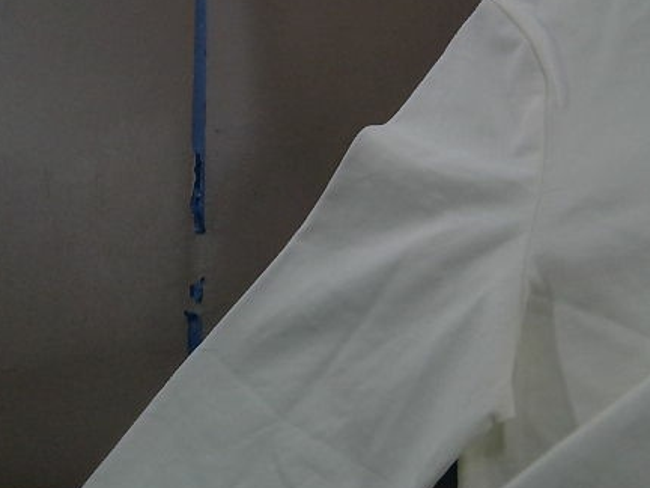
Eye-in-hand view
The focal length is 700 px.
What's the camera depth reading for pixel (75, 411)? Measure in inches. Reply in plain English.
Approximately 16.1 in.
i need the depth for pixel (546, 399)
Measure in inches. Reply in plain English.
I'd say 11.8 in.
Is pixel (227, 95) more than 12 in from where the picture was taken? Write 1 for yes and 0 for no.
1
